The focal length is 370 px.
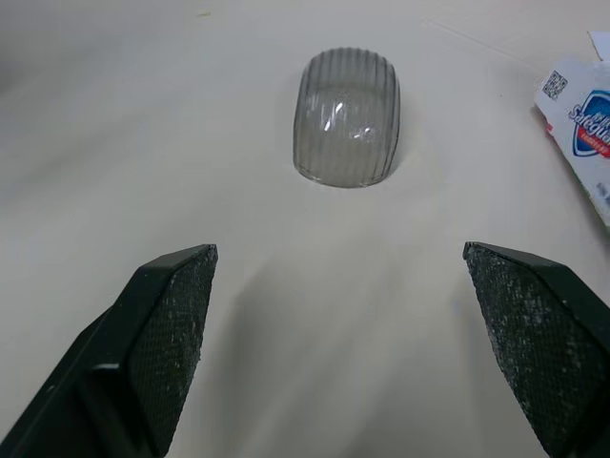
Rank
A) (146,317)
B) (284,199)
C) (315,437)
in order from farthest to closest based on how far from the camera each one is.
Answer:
(284,199), (315,437), (146,317)

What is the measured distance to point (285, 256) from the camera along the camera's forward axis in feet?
0.475

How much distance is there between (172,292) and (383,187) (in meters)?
0.117

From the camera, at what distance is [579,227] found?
0.156 meters

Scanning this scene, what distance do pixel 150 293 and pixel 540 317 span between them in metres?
0.072

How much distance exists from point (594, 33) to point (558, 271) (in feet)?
0.866

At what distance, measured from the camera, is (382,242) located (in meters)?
0.148

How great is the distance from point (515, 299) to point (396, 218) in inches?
3.17

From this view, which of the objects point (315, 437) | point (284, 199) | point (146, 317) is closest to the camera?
point (146, 317)

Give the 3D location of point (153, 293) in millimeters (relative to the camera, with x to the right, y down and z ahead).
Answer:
(-27, 11, 67)

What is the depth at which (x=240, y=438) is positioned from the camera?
107 millimetres

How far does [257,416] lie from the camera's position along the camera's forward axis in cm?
11.1

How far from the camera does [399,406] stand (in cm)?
11.1

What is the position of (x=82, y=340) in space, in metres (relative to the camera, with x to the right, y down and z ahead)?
(-0.037, 0.018, 0.061)

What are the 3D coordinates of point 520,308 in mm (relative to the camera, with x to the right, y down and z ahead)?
(44, 16, 76)

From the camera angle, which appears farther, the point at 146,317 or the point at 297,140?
the point at 297,140

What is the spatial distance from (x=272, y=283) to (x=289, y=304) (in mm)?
11

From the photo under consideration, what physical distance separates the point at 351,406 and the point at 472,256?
57 millimetres

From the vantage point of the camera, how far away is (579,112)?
17.1cm

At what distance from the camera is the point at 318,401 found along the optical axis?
0.114 metres

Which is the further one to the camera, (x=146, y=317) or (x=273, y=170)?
(x=273, y=170)

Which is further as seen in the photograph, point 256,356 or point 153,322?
point 256,356

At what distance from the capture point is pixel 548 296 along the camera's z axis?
6.7 centimetres
